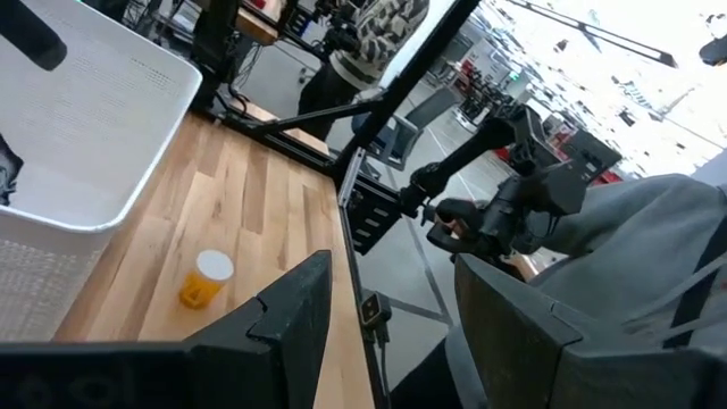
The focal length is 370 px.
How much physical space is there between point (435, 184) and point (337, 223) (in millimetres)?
339

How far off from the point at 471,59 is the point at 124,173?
5.18 meters

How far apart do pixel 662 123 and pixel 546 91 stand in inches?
49.02

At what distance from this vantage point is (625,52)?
375.6cm

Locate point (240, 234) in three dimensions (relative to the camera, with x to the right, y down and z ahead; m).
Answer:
(-0.204, 0.044, 0.598)

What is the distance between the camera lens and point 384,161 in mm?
2713

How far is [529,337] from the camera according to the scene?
0.218 feet

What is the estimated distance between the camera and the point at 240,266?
1.802 feet

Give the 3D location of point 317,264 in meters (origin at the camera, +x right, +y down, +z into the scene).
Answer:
(-0.012, 0.015, 0.095)

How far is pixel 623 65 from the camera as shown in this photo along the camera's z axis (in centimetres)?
380.5

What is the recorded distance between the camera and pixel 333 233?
2.516 ft

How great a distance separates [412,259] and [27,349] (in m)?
2.86

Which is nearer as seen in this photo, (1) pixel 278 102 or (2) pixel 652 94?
(1) pixel 278 102

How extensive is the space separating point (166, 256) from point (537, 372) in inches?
20.25

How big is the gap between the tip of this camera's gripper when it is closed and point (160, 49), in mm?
428

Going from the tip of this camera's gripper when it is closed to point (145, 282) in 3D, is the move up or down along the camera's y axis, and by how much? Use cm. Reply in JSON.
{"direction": "down", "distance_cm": 7.1}

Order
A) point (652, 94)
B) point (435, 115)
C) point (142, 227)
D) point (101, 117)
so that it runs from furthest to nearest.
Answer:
point (652, 94)
point (435, 115)
point (142, 227)
point (101, 117)

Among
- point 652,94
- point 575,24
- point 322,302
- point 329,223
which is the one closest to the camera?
point 322,302

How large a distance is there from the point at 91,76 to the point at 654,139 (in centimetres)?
460.3

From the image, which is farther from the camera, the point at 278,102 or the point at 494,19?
the point at 494,19

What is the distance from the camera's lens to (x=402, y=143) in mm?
2621

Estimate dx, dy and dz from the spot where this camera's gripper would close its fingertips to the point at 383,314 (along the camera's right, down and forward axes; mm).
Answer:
(18, 153, 485)

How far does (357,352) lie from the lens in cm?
57.1

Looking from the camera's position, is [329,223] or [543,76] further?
[543,76]

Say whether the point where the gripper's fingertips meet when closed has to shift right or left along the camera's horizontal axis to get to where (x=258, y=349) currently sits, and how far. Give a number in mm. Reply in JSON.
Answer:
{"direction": "left", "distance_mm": 27}

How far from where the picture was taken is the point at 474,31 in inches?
192.82

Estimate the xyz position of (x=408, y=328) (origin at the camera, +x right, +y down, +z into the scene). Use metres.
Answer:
(0.257, 0.729, 2.213)
